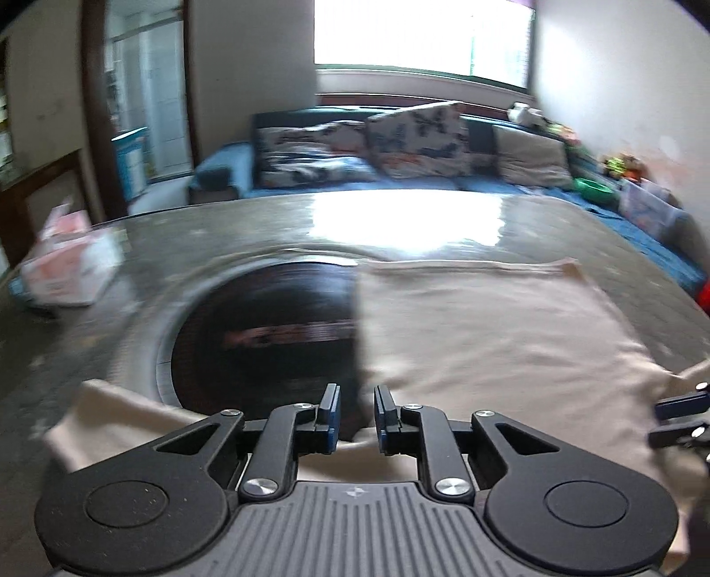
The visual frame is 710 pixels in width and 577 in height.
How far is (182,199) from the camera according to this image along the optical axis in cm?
238.1

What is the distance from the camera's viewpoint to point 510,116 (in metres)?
1.99

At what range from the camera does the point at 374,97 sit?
6.412 feet

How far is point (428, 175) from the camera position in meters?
1.74

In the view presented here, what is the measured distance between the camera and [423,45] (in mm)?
2041

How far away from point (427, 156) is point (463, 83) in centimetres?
120.6

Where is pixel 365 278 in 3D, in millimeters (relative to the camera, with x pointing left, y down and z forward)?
(-7, -33, 318)

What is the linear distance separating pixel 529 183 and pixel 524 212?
63.47 inches

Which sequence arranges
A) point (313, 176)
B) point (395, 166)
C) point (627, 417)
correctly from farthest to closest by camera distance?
point (395, 166) > point (313, 176) > point (627, 417)

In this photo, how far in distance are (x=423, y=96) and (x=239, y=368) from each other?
274.6 centimetres

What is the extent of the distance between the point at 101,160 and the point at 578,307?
8.538 feet

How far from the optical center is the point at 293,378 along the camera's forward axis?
232mm

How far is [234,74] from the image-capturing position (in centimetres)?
147.1

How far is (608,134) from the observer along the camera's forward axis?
1.62 metres

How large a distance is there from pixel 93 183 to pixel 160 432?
2.42 meters

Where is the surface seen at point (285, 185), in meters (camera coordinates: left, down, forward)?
(0.351, -0.615, 1.499)

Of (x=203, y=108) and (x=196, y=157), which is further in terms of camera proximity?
(x=196, y=157)

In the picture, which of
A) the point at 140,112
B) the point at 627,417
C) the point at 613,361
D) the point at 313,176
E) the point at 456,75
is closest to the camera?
the point at 627,417

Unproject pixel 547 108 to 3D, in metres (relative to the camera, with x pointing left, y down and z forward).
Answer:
(-1.686, -1.811, 2.158)

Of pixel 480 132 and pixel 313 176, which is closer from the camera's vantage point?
pixel 313 176

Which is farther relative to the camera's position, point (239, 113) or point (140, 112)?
point (140, 112)

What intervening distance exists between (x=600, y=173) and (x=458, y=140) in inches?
42.24

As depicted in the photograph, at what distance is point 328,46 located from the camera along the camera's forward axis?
1.98 m
